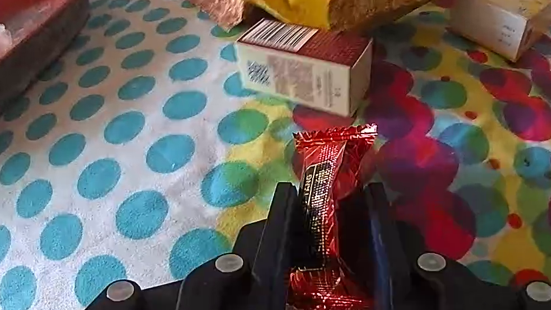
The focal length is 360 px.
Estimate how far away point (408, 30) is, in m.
0.232
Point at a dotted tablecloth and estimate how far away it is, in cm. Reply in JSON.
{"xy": [95, 162], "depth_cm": 15.0}
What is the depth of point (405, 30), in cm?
23.2
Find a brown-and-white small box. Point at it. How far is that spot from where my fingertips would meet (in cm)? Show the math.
Where the fingertips would meet: at (332, 201), depth ~ 12.9 cm
Brown-and-white small box: at (302, 67), depth ~ 16.2 cm
Forward = object depth - fingertip depth = 16.2 - 12.9 = 3.3 cm
Right of the fingertips ~ -1.3 cm
Down from the fingertips ~ -5.2 cm
Straight-line distance = sqrt(forward**2 + right**2 + down**2) = sqrt(3.3**2 + (-1.3)**2 + (-5.2)**2) = 6.3 cm
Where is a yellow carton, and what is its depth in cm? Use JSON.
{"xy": [504, 9], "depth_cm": 19.1}
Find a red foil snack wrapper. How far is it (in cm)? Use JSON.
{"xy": [331, 173], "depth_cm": 11.6}
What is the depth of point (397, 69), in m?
0.201
